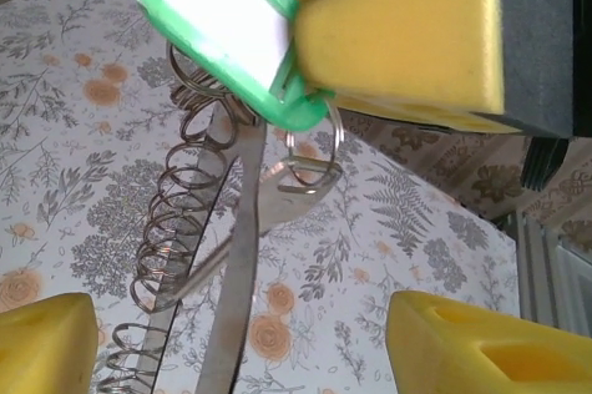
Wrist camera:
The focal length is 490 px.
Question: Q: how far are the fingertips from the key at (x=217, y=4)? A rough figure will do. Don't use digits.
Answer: six centimetres

